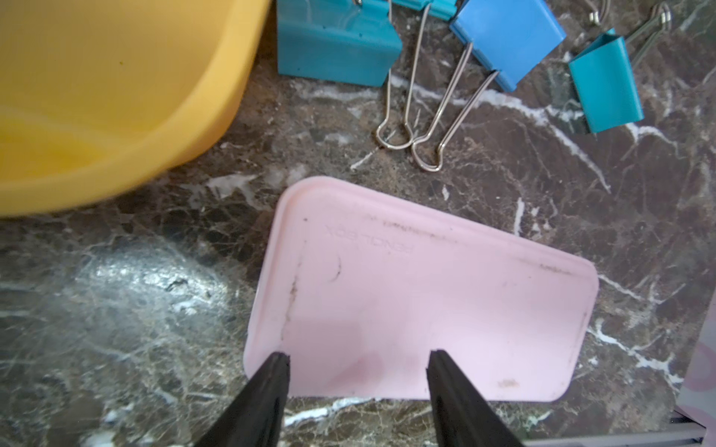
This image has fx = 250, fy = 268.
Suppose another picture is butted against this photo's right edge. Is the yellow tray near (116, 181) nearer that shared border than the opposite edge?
no

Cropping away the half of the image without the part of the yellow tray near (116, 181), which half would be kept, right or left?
left

